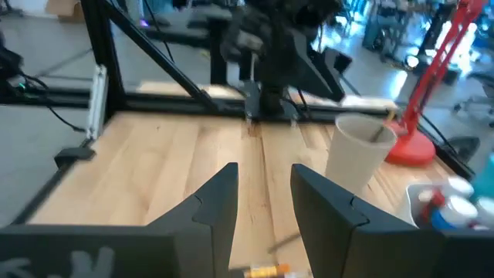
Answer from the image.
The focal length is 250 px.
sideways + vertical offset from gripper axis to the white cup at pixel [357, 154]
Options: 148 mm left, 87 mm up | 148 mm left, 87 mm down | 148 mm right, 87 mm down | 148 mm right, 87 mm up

148 mm right, 87 mm down

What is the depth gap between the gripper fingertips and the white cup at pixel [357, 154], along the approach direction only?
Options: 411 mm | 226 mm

226 mm

